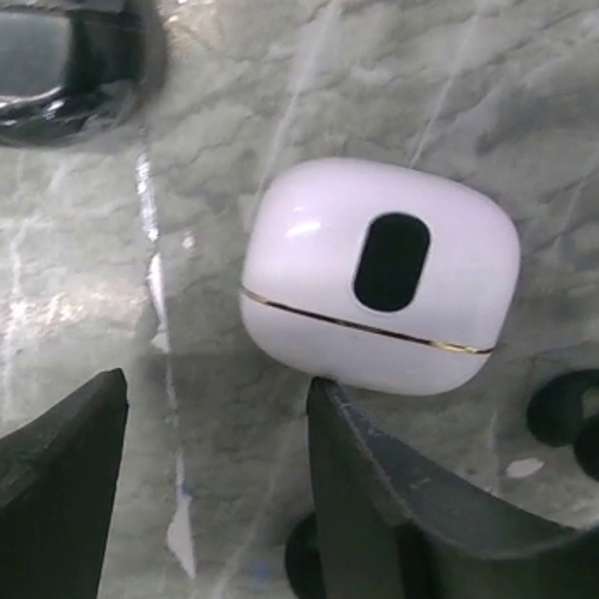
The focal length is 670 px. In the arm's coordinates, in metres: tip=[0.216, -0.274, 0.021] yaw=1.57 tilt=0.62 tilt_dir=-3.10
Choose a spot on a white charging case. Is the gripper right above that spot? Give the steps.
White charging case: at (379, 279)
Where the gripper would land: (219, 372)
Offset right in the image ≈ 0.032 m
Offset up in the image ≈ 0.029 m
Image right, in the arm's axes = (cos(yaw), sin(yaw)) = (cos(1.57), sin(1.57)) = (0.001, 1.000)
Image up, in the arm's axes = (-sin(yaw), cos(yaw)) = (-1.000, 0.001)
Move = offset right × image right + offset up × image up = 0.032 × (0.001, 1.000) + 0.029 × (-1.000, 0.001) = (-0.029, 0.032) m
New position = tip + move = (0.216, -0.274) + (-0.029, 0.032) = (0.187, -0.242) m
Distance to move = √((-0.029)² + 0.032²) = 0.043 m
Lined up (within 0.02 m)? 0.043 ≥ 0.02, so no
